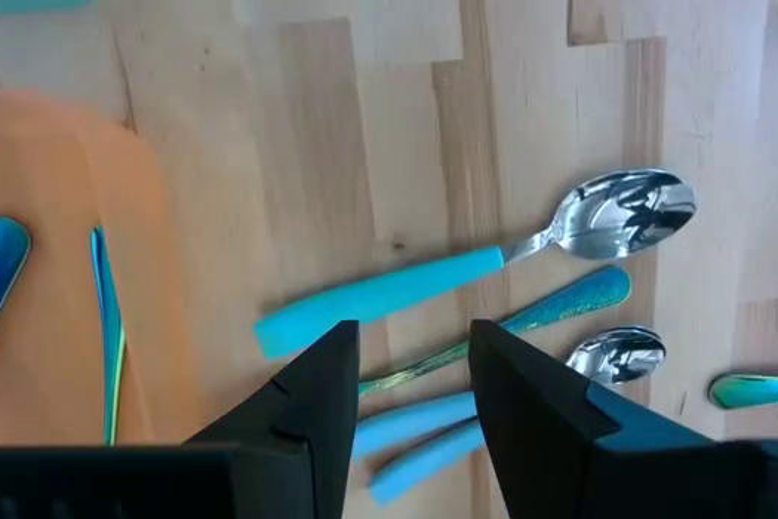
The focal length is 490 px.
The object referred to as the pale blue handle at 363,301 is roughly 0.11 meters long.
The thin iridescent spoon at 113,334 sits 0.21 meters from the camera.
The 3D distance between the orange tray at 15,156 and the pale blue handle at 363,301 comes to 0.15 meters.
